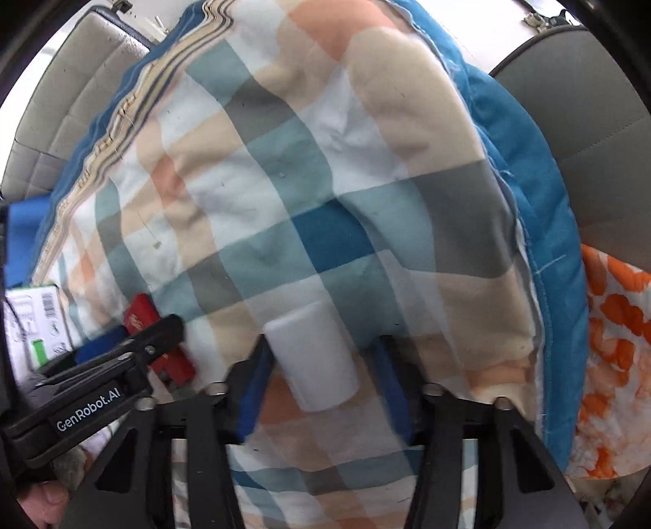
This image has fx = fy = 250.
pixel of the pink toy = not in this picture
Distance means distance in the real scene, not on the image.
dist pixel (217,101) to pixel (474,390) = 0.182 metres
